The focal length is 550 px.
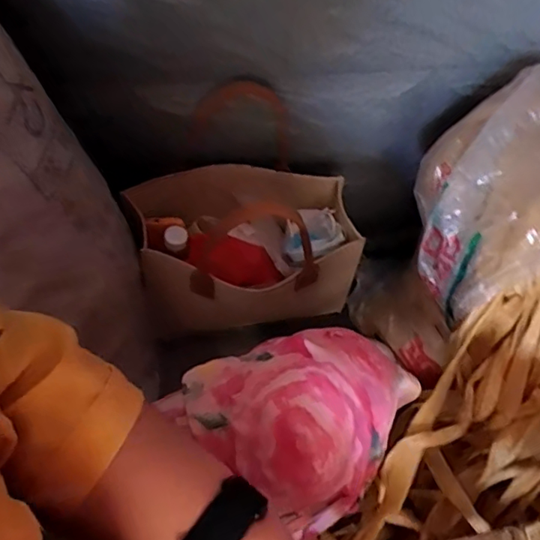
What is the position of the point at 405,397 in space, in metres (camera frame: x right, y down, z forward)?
(0.124, 0.116, 0.506)

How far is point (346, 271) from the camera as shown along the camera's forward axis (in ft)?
2.639

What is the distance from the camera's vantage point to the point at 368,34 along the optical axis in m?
0.661

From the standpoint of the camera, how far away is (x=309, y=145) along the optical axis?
820 millimetres

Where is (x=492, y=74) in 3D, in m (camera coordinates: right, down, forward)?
(0.296, -0.260, 0.738)

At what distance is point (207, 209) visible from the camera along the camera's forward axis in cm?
86.5

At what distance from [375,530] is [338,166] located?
0.532 metres

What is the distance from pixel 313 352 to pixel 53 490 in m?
0.197

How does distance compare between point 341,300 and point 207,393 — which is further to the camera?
point 341,300

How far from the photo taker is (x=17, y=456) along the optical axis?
278 mm

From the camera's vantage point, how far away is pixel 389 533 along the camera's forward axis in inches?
30.95

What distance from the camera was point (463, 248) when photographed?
59.4 centimetres

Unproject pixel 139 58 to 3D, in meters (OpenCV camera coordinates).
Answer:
(-0.156, -0.255, 0.665)

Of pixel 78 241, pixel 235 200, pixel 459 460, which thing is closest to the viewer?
pixel 78 241

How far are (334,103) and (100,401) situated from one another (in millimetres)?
570

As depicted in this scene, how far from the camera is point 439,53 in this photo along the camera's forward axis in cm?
69.7

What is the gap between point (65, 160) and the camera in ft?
1.880

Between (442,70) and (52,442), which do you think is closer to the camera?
(52,442)

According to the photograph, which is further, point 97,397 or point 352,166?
point 352,166

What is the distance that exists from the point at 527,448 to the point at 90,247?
0.562 metres

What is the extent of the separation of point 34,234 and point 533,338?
0.515m

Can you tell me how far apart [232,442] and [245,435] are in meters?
0.010

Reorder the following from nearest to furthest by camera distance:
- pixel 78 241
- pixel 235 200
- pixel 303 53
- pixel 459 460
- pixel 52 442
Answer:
pixel 52 442
pixel 78 241
pixel 303 53
pixel 459 460
pixel 235 200
